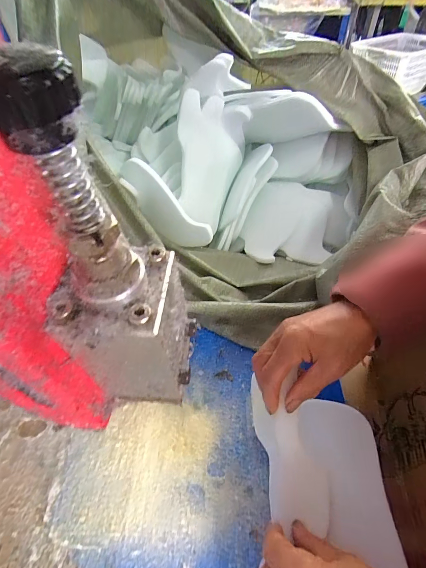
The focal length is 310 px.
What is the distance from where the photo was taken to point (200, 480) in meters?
0.334

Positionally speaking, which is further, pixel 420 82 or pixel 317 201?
pixel 420 82

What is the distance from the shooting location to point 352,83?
0.539m

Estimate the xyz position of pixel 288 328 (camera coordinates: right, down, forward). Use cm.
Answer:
(7.4, 4.4, 29.9)

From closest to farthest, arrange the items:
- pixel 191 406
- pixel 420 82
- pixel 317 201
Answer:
pixel 191 406, pixel 317 201, pixel 420 82

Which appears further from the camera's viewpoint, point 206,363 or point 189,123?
point 189,123

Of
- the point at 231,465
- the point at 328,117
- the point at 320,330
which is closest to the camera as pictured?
the point at 320,330

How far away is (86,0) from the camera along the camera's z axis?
1.644ft

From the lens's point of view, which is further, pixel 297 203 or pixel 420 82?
pixel 420 82

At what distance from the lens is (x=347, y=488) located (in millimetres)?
307

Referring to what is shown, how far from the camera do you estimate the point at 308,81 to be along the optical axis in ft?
1.820

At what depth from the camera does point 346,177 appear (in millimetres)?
586

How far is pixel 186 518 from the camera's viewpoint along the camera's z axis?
0.314 m

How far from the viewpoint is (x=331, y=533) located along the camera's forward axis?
280 mm

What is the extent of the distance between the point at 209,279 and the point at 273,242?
17.7 centimetres

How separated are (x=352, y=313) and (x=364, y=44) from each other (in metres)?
2.097

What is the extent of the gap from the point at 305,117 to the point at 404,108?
16.2 cm

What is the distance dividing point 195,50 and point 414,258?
0.580m

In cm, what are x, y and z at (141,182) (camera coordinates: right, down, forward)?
(-9.7, -14.0, 42.9)

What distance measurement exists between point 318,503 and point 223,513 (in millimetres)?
98

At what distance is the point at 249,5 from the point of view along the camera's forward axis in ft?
6.663

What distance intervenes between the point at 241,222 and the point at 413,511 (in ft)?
1.605

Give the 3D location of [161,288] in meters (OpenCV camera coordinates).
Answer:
(-0.017, 0.001, 0.102)
